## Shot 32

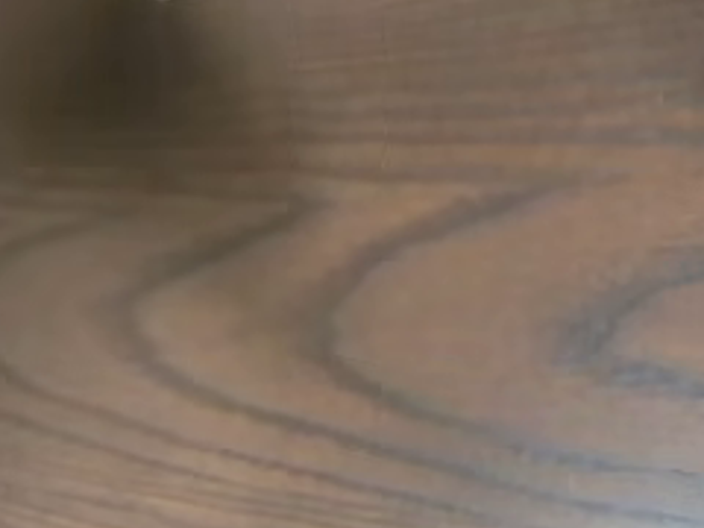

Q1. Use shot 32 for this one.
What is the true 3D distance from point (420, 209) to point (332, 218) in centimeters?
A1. about 3.5 centimeters

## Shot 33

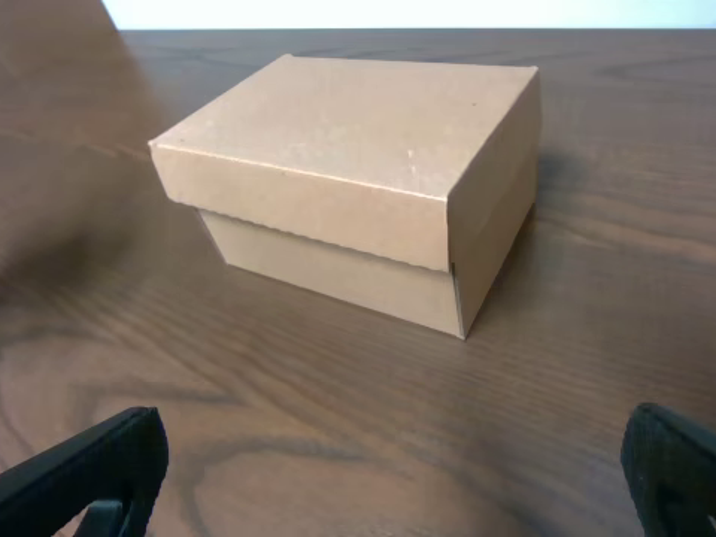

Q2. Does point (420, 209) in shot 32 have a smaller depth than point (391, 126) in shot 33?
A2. no

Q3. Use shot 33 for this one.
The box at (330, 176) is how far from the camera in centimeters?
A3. about 23.0 centimeters

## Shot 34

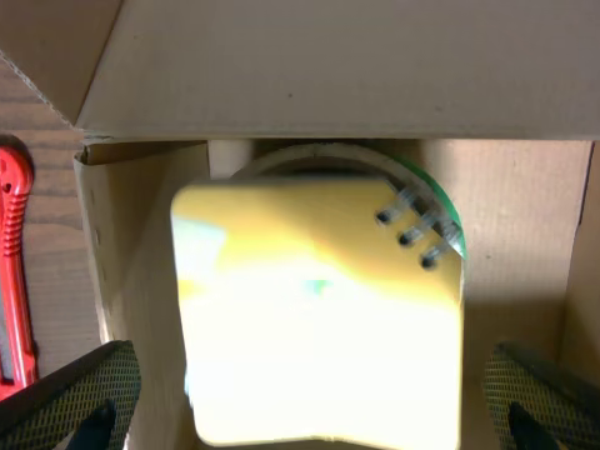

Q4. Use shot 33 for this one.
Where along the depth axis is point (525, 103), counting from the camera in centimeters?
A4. about 26.3 centimeters

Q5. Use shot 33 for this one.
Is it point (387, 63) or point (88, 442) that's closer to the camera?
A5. point (88, 442)

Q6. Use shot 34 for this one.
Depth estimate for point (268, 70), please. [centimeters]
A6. about 11.0 centimeters

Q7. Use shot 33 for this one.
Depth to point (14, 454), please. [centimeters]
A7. about 29.1 centimeters

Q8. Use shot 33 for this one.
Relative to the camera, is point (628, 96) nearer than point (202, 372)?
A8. no

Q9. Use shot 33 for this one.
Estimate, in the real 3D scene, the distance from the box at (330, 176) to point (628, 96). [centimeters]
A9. about 32.4 centimeters

